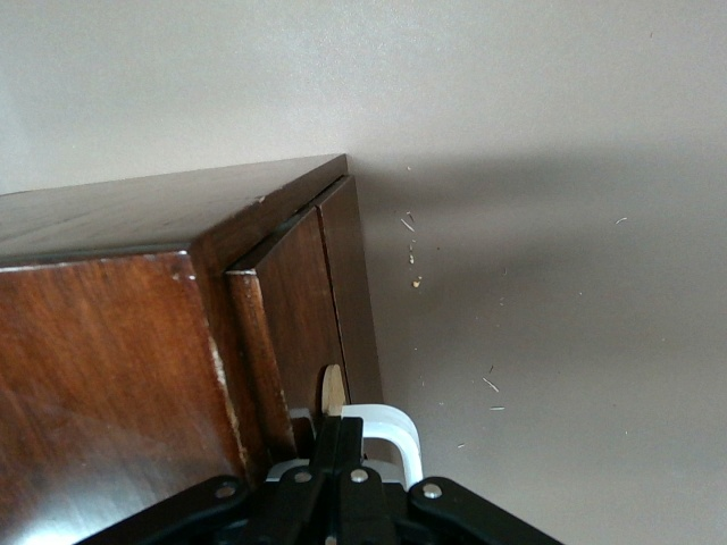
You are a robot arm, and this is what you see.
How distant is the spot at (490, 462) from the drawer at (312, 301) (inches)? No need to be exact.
about 11 in
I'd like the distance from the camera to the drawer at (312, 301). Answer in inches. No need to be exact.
about 7 in
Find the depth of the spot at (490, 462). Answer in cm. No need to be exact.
about 37 cm
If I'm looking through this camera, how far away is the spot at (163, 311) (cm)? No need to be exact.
about 10 cm
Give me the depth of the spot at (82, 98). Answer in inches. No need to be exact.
about 12 in
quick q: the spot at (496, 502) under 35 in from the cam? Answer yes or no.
yes
